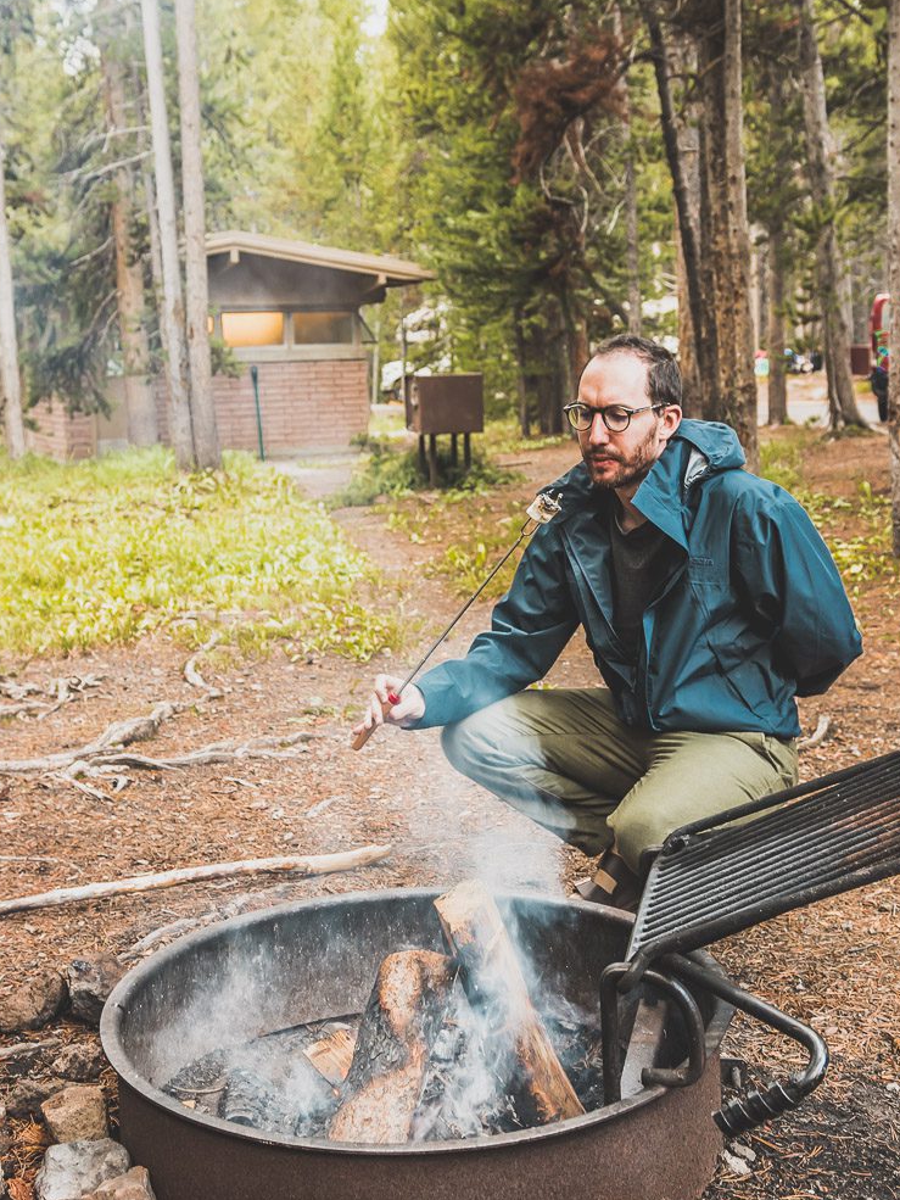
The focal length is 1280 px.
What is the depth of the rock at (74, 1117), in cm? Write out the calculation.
Edge pixels: (41, 1112), (107, 1112)
Real span ~ 14.8 cm
Apparent span = 107 - 41 = 66 px
Depth = focal length * real span / apparent span = 1280 * 14.8 / 66 = 287.0 cm
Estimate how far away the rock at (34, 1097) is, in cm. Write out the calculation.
Edge pixels: (7, 1114), (65, 1081)
Real span ~ 15.4 cm
Apparent span = sqrt((65 - 7)**2 + (1114 - 1081)**2) = 67 px
Depth = focal length * real span / apparent span = 1280 * 15.4 / 67 = 294.2 cm
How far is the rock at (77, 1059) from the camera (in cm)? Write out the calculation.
Edge pixels: (52, 1062), (105, 1062)
Real span ~ 13.1 cm
Apparent span = 105 - 52 = 53 px
Depth = focal length * real span / apparent span = 1280 * 13.1 / 53 = 316.4 cm
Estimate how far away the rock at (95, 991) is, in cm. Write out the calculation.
Edge pixels: (96, 953), (96, 1024)
Real span ~ 19.1 cm
Apparent span = 1024 - 953 = 71 px
Depth = focal length * real span / apparent span = 1280 * 19.1 / 71 = 344.3 cm
